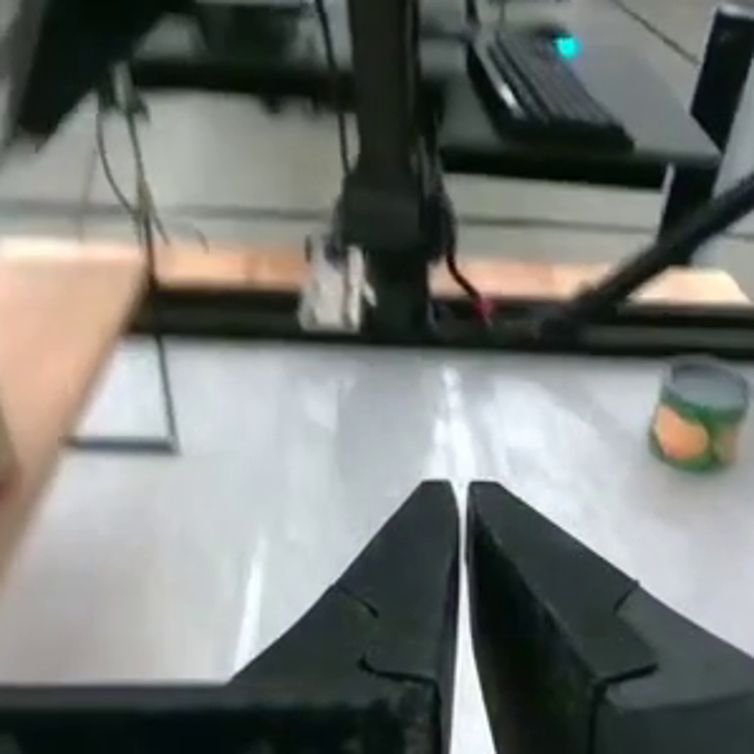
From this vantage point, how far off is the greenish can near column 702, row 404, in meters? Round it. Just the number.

0.56

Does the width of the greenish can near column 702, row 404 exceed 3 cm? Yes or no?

Yes

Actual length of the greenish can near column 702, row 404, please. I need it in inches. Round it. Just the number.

3

